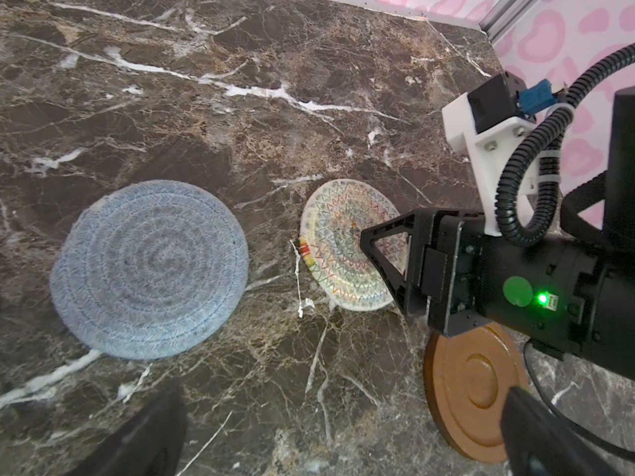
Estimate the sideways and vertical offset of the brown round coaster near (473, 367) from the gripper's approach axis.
right: 11.8 cm and down: 15.2 cm
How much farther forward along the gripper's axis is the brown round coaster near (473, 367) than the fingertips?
14.0 cm
